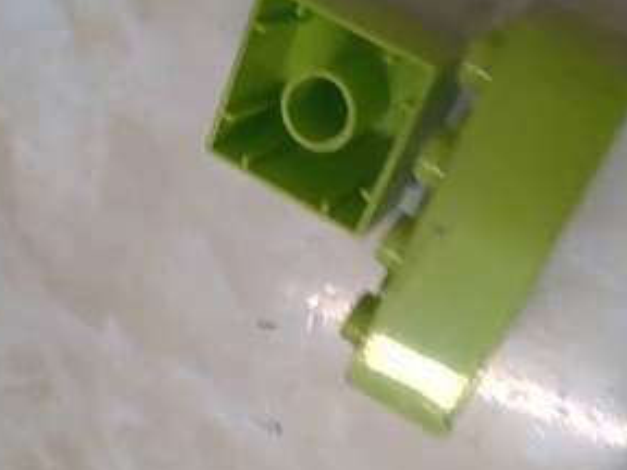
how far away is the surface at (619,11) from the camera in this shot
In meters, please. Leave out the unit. 0.136
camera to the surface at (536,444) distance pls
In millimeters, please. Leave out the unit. 165
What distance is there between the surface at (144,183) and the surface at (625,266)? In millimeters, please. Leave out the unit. 100
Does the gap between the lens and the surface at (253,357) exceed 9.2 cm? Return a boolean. true
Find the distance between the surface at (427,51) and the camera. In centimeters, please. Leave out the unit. 13.4
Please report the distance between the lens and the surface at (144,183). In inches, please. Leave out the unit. 7.3
